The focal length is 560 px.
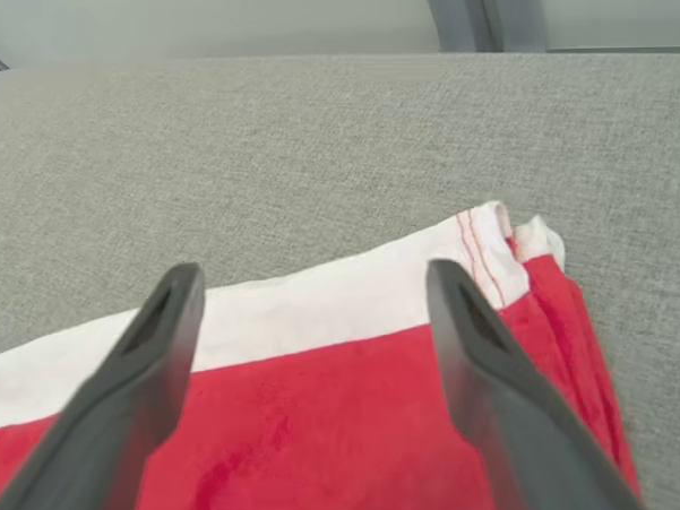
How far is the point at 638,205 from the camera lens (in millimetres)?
187

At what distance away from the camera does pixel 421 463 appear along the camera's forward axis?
0.161 metres

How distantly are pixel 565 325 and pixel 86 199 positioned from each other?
0.798 feet

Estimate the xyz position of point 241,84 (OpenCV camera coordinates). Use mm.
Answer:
(-54, -95, 304)

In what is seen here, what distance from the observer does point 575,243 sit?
0.187 m

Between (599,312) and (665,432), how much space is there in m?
0.036

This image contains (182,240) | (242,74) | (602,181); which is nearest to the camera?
(602,181)

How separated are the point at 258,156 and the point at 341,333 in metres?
0.111

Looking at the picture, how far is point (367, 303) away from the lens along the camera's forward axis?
0.191 m

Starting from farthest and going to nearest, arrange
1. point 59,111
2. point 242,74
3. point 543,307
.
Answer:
point 59,111
point 242,74
point 543,307

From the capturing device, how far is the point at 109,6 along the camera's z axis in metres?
0.818

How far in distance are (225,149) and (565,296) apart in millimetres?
174

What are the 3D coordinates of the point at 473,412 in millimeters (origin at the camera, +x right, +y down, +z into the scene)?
(20, 23, 86)

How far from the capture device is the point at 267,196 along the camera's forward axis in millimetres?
246

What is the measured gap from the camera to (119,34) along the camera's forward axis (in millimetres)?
882

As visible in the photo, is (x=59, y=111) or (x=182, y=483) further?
(x=59, y=111)

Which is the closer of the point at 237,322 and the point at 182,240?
the point at 237,322

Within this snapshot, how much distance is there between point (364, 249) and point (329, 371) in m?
0.051

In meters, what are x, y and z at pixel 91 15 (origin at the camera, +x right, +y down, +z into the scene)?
(-0.400, -0.387, 0.854)

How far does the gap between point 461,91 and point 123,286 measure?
0.172 metres

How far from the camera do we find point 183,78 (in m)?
0.330

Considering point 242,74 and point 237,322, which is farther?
point 242,74

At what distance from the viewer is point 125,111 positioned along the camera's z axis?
0.331m
